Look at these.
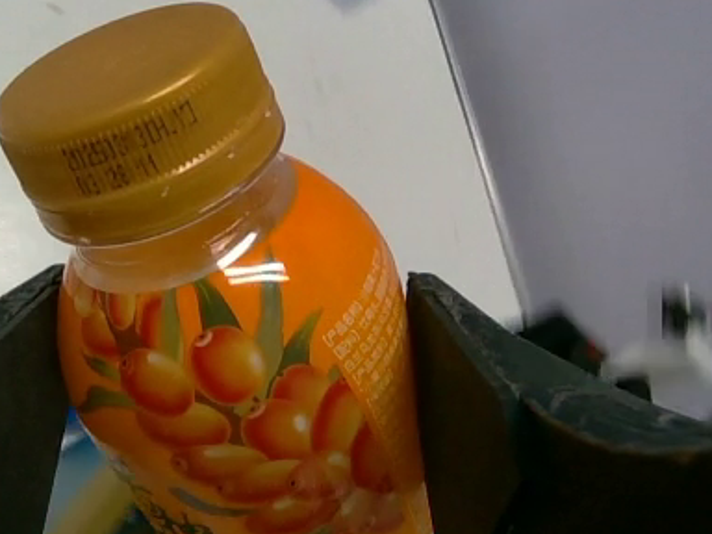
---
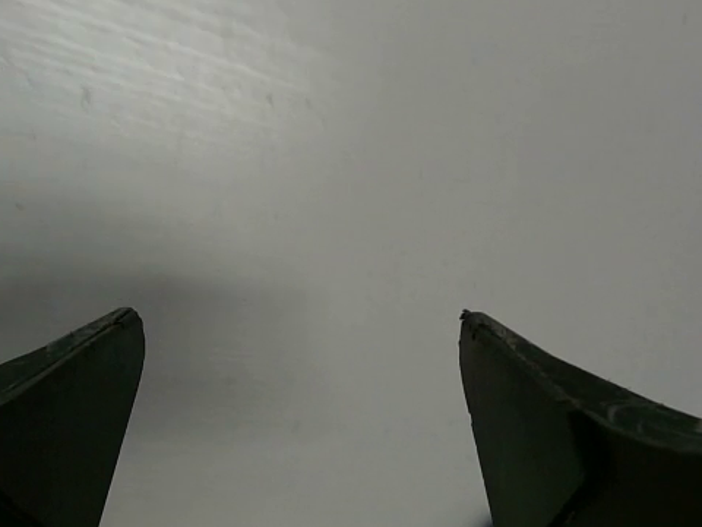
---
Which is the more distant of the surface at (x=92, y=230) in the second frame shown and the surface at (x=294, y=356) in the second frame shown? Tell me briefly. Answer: I think the surface at (x=294, y=356) in the second frame shown.
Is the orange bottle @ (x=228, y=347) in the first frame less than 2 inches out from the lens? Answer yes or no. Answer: no
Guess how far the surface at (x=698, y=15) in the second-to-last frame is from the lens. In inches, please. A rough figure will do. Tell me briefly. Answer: Somewhere near 24 inches.
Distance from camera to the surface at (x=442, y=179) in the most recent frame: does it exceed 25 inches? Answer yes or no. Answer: no
